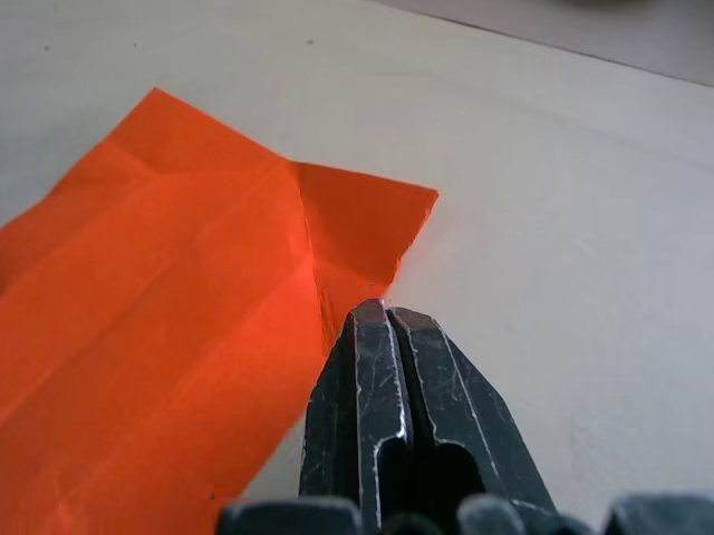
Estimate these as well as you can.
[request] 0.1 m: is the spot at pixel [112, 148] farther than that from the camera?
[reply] Yes
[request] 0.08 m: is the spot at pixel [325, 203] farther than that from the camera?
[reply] Yes
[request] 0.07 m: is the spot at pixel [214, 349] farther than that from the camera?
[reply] Yes
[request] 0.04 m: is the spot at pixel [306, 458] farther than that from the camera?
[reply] Yes
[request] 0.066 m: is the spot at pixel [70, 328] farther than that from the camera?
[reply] Yes
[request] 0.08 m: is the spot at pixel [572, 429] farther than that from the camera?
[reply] Yes
